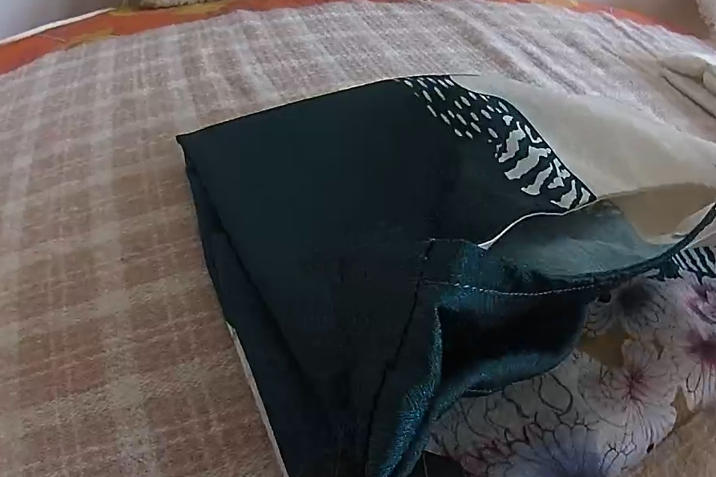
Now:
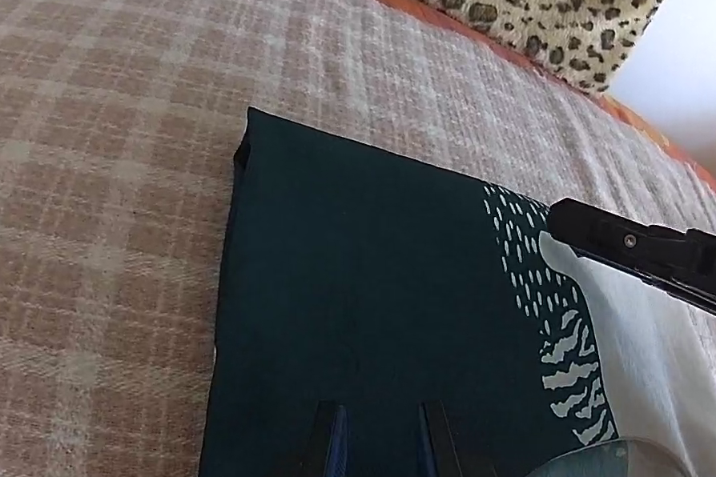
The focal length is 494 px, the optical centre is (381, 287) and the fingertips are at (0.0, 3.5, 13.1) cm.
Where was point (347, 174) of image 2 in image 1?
[281, 133]
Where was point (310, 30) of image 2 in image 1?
[203, 61]
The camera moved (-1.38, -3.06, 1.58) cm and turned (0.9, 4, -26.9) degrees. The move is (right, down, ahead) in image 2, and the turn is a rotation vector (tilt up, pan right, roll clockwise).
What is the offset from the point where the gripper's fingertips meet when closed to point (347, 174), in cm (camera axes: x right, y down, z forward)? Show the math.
Match in image 1: (281, 133)
Lens distortion: too large to triangulate
Estimated depth ≈ 17.5 cm
Right of the camera = (x − centre x) × depth ÷ focal length = (347 − 381) × 17.5 ÷ 494 = -1.2 cm
Down from the camera = (y − centre y) × depth ÷ focal length = (174 − 287) × 17.5 ÷ 494 = -4.0 cm
Offset = (right, down, depth) − fingertips = (-1.2, -4.0, 17.5) − (0.0, 3.5, 13.1) = (-1.2, -7.5, 4.4) cm
Between the fingers? no
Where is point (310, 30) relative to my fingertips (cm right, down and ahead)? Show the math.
Match in image 1: (203, 61)
Lens distortion: too large to triangulate
Estimated depth ≈ 25.7 cm
Right of the camera ≈ -4.1 cm
Down from the camera ≈ -15.0 cm
Offset = (right, down, depth) − fingertips = (-4.1, -15.0, 25.7) − (0.0, 3.5, 13.1) = (-4.1, -18.5, 12.6) cm
Between the fingers? no
